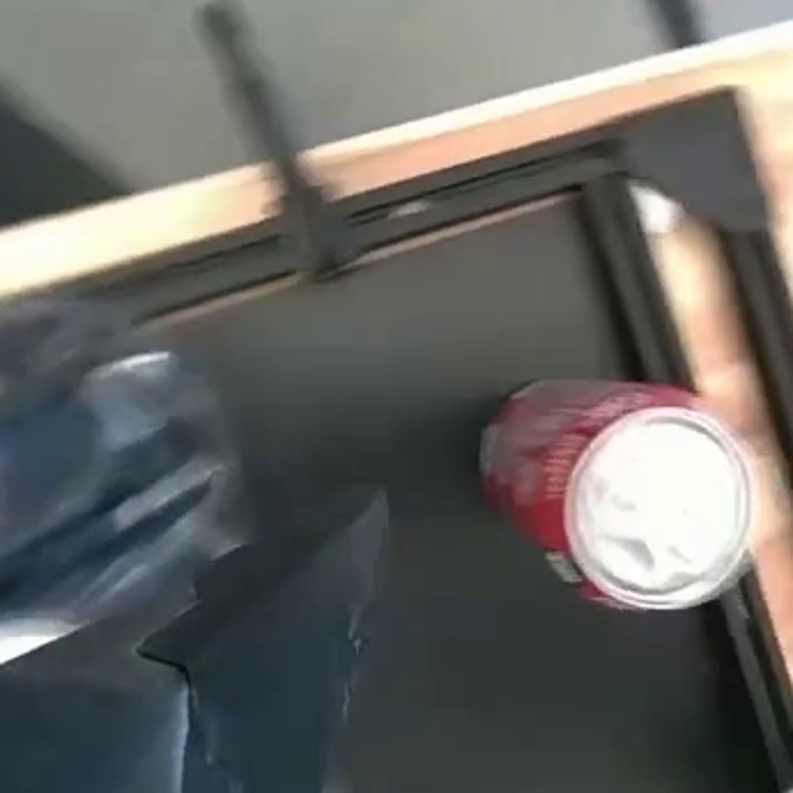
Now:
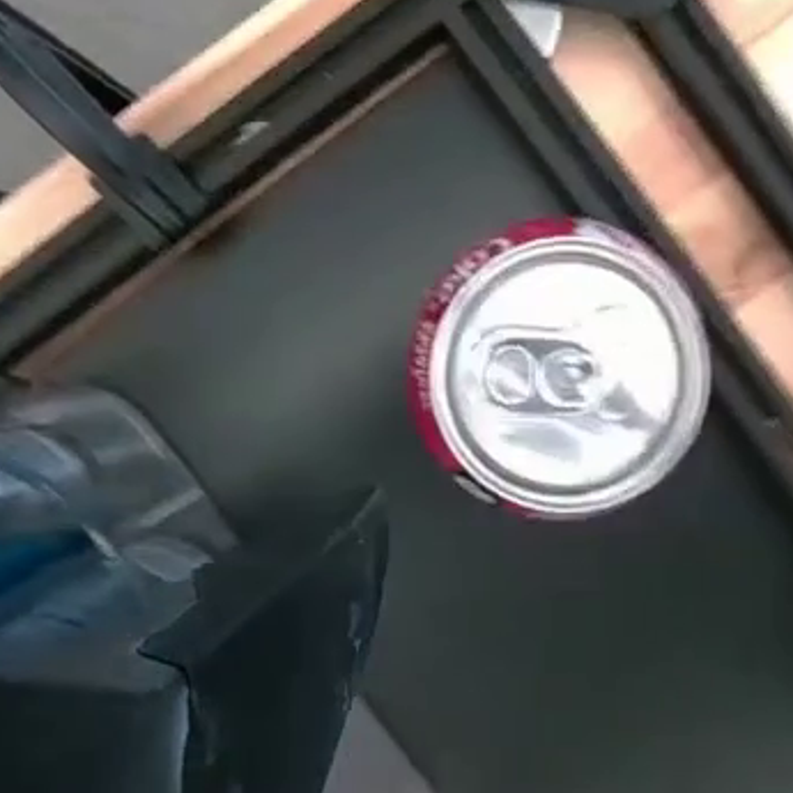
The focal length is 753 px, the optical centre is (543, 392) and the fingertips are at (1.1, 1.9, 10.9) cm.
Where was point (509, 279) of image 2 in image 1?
[645, 425]
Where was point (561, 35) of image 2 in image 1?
[666, 220]
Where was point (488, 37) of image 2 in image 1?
[613, 203]
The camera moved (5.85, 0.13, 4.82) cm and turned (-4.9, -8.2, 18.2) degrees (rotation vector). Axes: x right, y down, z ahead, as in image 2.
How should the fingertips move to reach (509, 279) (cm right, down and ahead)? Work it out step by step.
Match in image 1: (645, 425)
Lens distortion: small
Corrected for the turn = (645, 425) rotated by (4.9, 8.2, -18.2) degrees = (751, 310)
Disparity in x = 751 - 509 = 242 px
Pixels from centre = 751 - 543 = 208 px
Depth = (focal length * move right - pixels from centre * move ahead) / disparity = (753 * 5.85 - 208 * 4.82) / 242 = (4405.05 - 1002.56) / 242 = 3402.49 / 242 = 14.1 cm
Right of the camera = (x - centre x) * depth / focal length = (509 - 543) * 14.1 / 753 = -0.6 cm
Down from the camera = (y - centre y) * depth / focal length = (279 - 392) * 14.1 / 753 = -2.1 cm
Offset = (right, down, depth) - fingertips = (-0.6, -2.1, 14.1) - (1.1, 1.9, 10.9) = (-1.7, -4.0, 3.2) cm
Would closing now pinch that exact spot? no
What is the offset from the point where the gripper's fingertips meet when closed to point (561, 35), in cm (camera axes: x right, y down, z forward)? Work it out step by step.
Match in image 1: (666, 220)
Lens distortion: small
Corrected for the turn = (666, 220) rotated by (4.9, 8.2, -18.2) degrees = (708, 96)
Disparity in x = 708 - 561 = 147 px
Pixels from centre = 708 - 543 = 165 px
Depth = (focal length * move right - pixels from centre * move ahead) / disparity = (753 * 5.85 - 165 * 4.82) / 147 = (4405.05 - 795.3) / 147 = 3609.75 / 147 = 24.6 cm
Right of the camera = (x - centre x) * depth / focal length = (561 - 543) * 24.6 / 753 = 0.6 cm
Down from the camera = (y - centre y) * depth / focal length = (35 - 392) * 24.6 / 753 = -11.7 cm
Offset = (right, down, depth) - fingertips = (0.6, -11.7, 24.6) - (1.1, 1.9, 10.9) = (-0.5, -13.6, 13.7) cm
Would closing now pinch that exact spot? no
